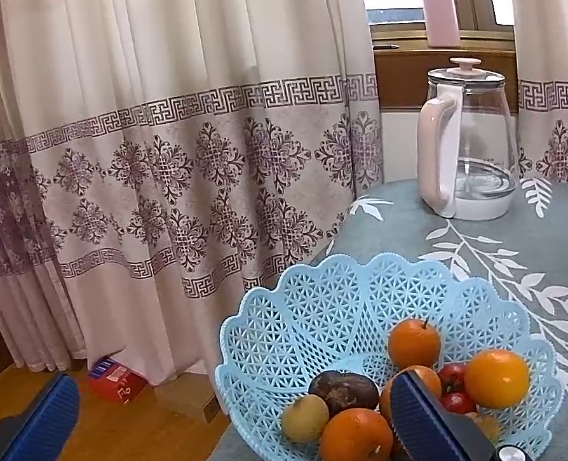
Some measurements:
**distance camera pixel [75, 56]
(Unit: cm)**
~78.5 centimetres

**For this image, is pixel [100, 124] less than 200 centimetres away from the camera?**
yes

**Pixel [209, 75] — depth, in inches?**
~27.1 inches

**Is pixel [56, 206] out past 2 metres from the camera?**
no

